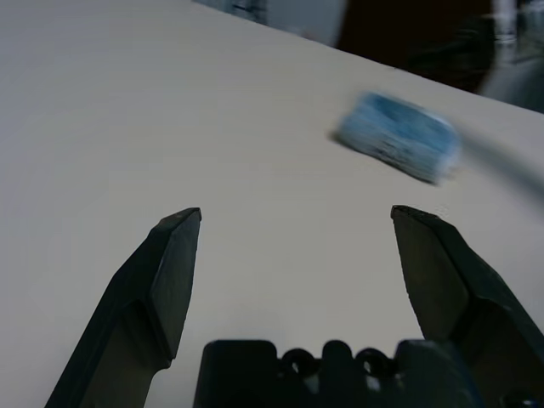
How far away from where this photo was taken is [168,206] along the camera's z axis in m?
0.328

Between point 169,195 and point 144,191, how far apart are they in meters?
0.025

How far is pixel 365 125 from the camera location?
45.2 cm

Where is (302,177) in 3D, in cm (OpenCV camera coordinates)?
(3.6, -3.4, 40.3)

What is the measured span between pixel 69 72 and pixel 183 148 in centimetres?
24.2

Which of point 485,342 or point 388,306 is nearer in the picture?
point 485,342

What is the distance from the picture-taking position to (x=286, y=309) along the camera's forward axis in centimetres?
27.1

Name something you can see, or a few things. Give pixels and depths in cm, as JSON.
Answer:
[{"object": "rag", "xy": [399, 137], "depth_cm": 43.6}]

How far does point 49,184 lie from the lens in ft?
1.048

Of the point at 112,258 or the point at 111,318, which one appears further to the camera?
the point at 112,258

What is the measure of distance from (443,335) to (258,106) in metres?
0.468

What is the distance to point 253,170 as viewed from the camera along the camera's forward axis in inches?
15.59

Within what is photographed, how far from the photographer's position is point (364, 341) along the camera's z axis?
0.263 meters

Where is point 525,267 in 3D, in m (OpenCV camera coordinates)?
(0.274, 0.066, 0.360)

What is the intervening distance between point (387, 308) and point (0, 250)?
1.045ft

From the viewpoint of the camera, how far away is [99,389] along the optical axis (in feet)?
0.202

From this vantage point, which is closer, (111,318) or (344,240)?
(111,318)

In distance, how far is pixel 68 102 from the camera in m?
0.428
